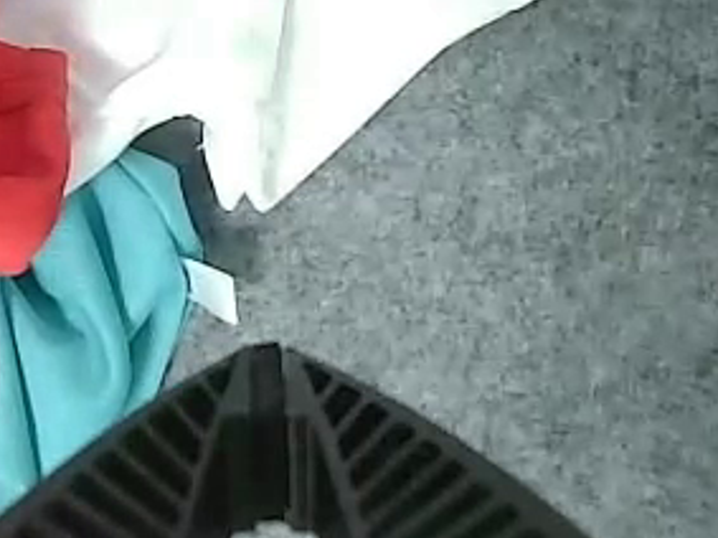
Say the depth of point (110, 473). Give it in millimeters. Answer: 109 mm
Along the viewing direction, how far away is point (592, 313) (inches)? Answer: 10.2 in
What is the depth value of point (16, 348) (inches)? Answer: 9.4 in
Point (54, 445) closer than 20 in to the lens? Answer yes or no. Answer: yes
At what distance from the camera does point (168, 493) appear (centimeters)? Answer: 10.7 cm
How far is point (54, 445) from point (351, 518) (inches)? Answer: 6.1 in
